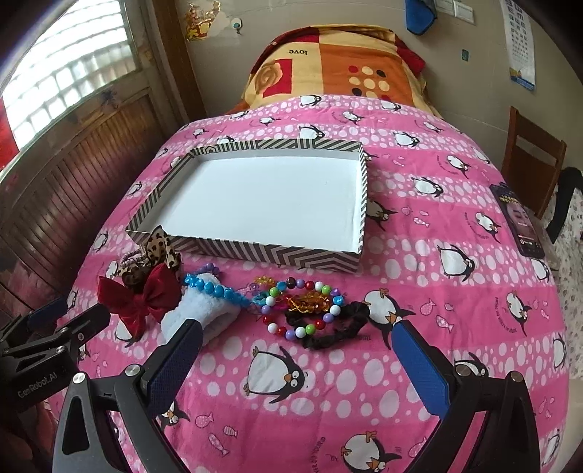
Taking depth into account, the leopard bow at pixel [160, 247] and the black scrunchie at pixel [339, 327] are 218 millimeters apart.
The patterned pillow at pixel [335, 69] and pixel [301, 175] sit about 428 millimeters from each other.
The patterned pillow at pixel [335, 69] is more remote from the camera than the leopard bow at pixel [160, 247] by 219 millimeters.
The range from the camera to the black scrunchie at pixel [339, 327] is 203 millimeters.
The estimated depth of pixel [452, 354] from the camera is 167 millimeters.
